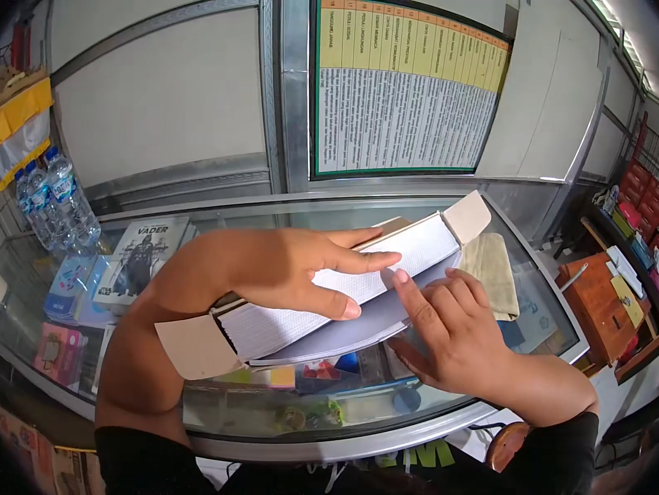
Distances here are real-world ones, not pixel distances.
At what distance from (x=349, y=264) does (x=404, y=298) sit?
51 mm

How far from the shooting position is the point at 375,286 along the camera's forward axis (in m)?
0.201

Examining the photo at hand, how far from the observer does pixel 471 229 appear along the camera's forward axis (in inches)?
9.33

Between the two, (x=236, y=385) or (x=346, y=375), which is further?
(x=346, y=375)

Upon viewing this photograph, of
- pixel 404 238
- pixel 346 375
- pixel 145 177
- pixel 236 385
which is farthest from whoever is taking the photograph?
pixel 145 177

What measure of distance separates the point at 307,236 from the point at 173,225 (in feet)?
1.271

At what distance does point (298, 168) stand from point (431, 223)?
864 millimetres

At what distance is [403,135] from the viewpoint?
3.321 ft

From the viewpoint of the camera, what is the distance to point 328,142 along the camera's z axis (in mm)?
989

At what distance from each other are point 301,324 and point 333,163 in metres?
0.993

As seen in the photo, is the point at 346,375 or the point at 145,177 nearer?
the point at 346,375

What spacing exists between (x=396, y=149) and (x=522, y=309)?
0.891 metres

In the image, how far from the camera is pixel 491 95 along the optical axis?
0.865m

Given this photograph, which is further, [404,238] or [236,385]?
[236,385]

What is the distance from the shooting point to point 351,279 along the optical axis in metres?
0.201

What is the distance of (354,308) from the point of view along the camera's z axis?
7.16 inches

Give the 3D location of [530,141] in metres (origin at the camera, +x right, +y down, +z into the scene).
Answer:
(1.188, -0.615, 1.046)

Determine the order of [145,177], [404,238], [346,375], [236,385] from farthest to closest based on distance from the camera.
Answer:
[145,177]
[346,375]
[236,385]
[404,238]

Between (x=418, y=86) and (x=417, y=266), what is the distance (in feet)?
3.134

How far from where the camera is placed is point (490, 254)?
1.128 ft

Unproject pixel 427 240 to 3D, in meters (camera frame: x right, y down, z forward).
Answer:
(0.097, -0.007, 0.239)

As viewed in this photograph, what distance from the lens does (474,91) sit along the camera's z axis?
855 millimetres

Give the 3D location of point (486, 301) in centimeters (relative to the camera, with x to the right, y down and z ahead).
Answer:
(13.5, 4.8, 18.5)
